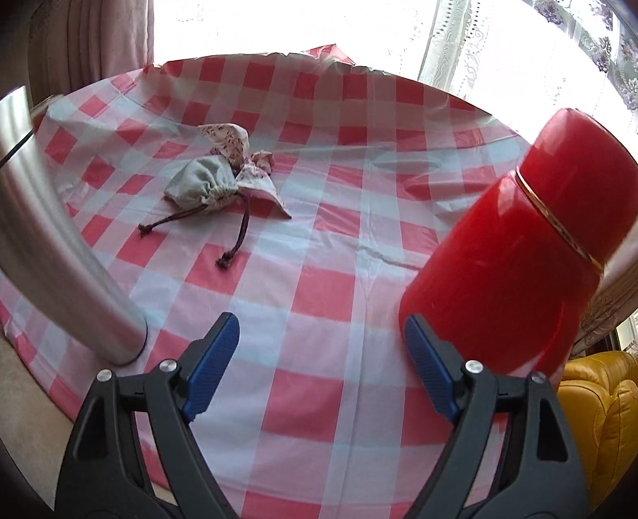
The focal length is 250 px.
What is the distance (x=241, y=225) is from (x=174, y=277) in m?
0.092

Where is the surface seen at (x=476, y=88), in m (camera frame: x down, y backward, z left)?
(-0.401, -0.397, -0.375)

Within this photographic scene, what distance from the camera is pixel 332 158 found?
0.403m

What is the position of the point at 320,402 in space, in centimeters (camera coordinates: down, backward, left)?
(11.3, -17.4, -0.1)

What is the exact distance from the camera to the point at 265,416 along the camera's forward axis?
0.162 metres

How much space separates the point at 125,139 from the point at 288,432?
0.525m

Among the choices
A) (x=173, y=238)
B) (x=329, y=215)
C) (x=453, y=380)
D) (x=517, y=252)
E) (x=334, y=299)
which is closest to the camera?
(x=453, y=380)

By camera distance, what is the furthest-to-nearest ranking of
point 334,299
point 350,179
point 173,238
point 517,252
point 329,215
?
point 350,179 > point 329,215 > point 173,238 > point 334,299 > point 517,252

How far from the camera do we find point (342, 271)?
25.9 centimetres

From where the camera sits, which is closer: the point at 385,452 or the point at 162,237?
the point at 385,452

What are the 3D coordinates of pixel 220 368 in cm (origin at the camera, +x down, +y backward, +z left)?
(4.5, -9.0, 4.0)

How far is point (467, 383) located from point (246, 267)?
222 millimetres

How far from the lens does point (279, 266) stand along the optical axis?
254 millimetres

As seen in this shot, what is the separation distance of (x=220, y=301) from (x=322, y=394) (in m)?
0.124

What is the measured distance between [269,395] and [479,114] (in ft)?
1.826

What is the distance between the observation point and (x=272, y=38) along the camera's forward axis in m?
0.400

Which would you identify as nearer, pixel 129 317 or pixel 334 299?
pixel 129 317

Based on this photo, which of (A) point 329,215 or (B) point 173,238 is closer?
(B) point 173,238

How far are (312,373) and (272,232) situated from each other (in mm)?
163

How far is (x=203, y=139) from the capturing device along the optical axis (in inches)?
16.31

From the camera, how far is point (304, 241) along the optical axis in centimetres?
28.0

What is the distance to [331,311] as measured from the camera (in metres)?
0.229

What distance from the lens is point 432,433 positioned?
0.522 feet
